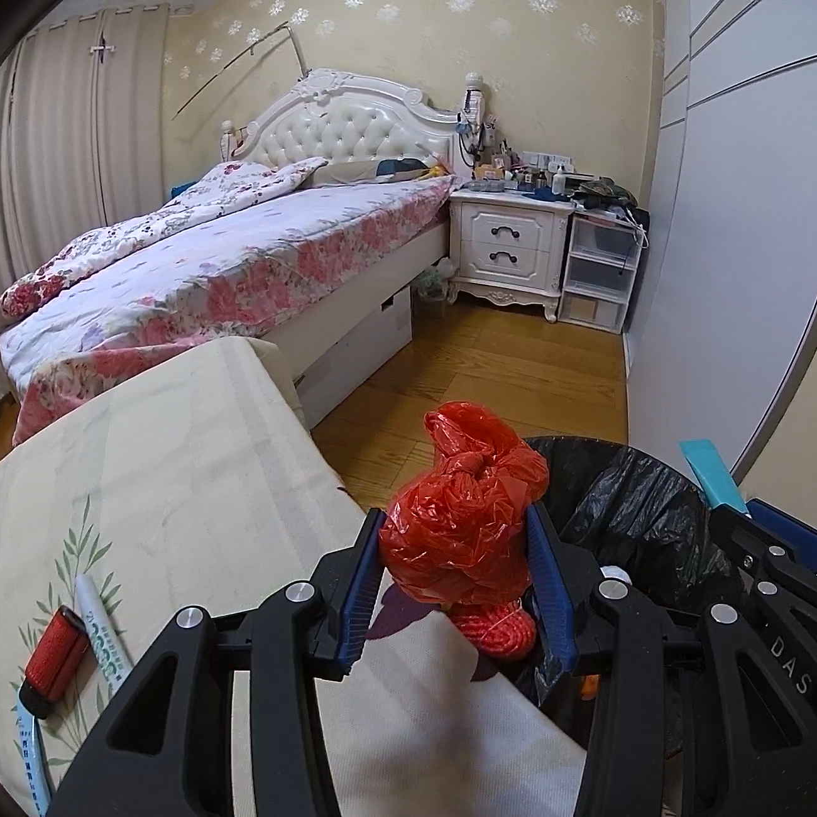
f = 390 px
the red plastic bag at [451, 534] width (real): 3.9 centimeters.
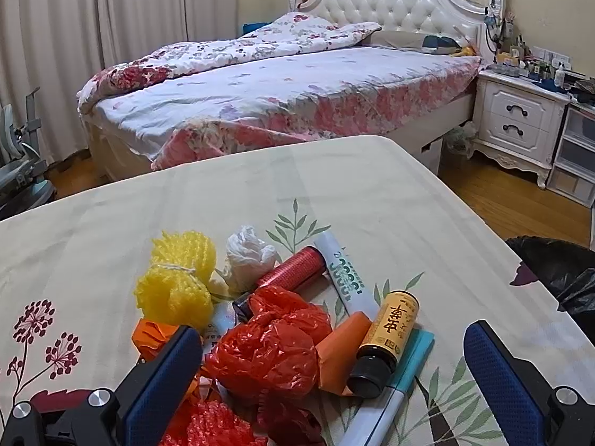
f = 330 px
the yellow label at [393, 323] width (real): 2.2 centimeters.
